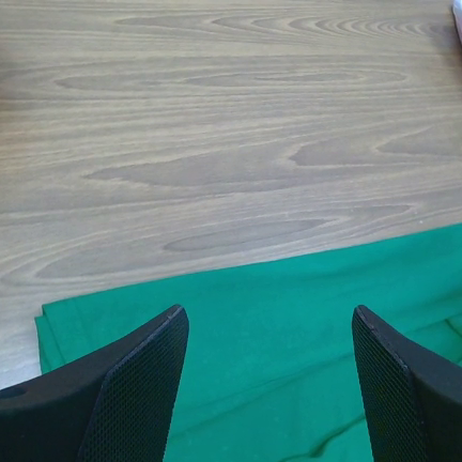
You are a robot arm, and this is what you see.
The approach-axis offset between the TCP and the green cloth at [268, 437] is 0.02 m.
